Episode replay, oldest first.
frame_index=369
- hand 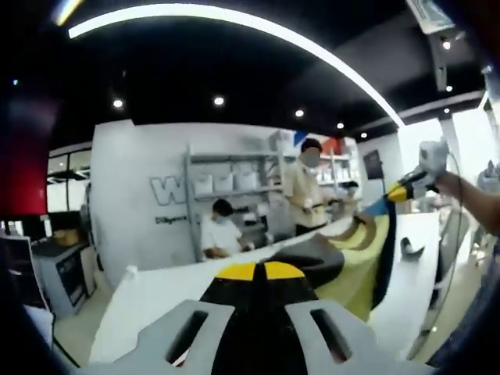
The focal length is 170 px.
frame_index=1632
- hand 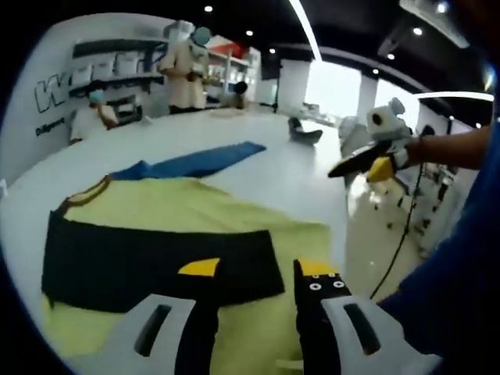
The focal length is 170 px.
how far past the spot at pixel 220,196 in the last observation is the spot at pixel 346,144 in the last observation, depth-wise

~74 cm.

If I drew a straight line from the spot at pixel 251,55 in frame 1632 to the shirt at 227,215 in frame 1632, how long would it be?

~503 cm.

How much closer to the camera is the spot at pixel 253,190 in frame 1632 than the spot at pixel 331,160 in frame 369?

321 cm.

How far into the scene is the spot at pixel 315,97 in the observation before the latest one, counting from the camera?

~293 cm.

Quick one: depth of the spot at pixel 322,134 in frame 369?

~442 cm.

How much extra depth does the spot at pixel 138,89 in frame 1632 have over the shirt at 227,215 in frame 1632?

~168 cm.

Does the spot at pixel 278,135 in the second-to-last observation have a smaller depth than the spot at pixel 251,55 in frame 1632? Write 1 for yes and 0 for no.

1

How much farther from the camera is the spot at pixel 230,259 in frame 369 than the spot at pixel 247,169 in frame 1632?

73 cm.

